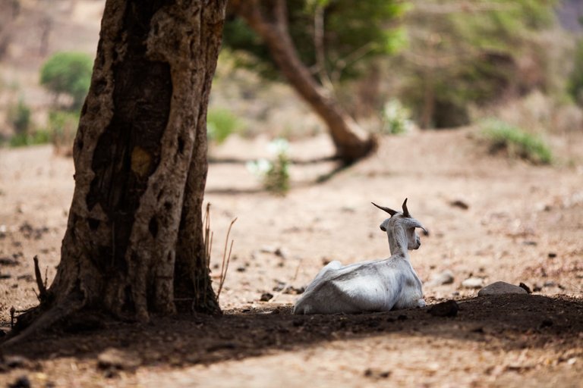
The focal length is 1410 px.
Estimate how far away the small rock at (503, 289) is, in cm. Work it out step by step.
Endpoints: (478, 292), (530, 290)
Physical size: about 39.9 cm
Apparent size = sqrt((530 - 478)^2 + (292 - 290)^2) = 52 px
Distance from the camera = focal length * physical size / apparent size = 1410 * 39.9 / 52 = 1081.9 cm
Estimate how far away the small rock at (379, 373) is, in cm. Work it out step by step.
Endpoints: (363, 372), (390, 375)
Physical size: about 12.2 cm
Apparent size = sqrt((390 - 363)^2 + (375 - 372)^2) = 27 px
Distance from the camera = focal length * physical size / apparent size = 1410 * 12.2 / 27 = 637.1 cm
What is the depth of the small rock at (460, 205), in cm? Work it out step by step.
Endpoints: (450, 201), (469, 207)
Physical size: about 29.7 cm
Apparent size = sqrt((469 - 450)^2 + (207 - 201)^2) = 20 px
Distance from the camera = focal length * physical size / apparent size = 1410 * 29.7 / 20 = 2093.8 cm
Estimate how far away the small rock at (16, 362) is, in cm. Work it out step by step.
Endpoints: (3, 362), (29, 361)
Physical size: about 12.2 cm
Apparent size = sqrt((29 - 3)^2 + (362 - 361)^2) = 26 px
Distance from the camera = focal length * physical size / apparent size = 1410 * 12.2 / 26 = 661.6 cm
